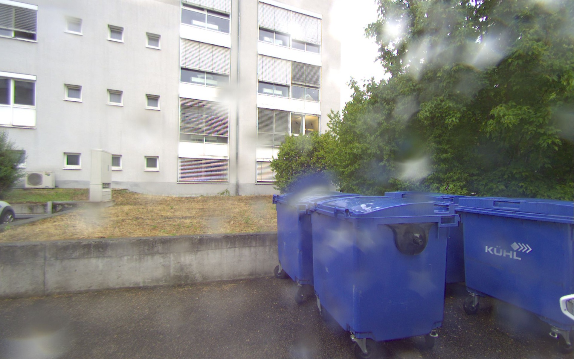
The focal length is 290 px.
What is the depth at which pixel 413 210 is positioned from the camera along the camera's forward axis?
244 centimetres

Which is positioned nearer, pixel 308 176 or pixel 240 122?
pixel 308 176

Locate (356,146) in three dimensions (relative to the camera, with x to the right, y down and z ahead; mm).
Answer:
(1799, -893, 7859)

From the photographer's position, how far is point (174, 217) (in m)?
6.37

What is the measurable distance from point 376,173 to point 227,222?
5.09 meters

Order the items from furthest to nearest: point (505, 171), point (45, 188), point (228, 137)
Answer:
point (228, 137), point (45, 188), point (505, 171)

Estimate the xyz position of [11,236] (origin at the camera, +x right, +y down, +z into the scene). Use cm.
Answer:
(-388, 73, 411)

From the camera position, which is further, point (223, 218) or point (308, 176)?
point (308, 176)

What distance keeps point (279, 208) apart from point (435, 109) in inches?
173

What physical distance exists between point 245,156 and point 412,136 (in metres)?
10.6

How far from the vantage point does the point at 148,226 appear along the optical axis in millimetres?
5129

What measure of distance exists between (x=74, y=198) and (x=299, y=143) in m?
8.94

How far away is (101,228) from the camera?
491 centimetres

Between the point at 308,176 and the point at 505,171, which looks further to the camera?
the point at 308,176

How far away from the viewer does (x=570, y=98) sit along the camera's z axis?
5.91m

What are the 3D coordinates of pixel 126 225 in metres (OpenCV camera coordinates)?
(-2.86, 0.73, 5.18)

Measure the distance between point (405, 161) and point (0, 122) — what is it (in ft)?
54.3

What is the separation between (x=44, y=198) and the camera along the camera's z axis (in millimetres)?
9475

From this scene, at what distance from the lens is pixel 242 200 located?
12066 millimetres

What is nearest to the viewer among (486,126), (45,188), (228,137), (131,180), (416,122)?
(486,126)

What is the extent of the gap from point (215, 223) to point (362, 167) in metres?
5.89

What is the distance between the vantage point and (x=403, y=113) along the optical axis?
311 inches

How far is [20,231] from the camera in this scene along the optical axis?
442 cm
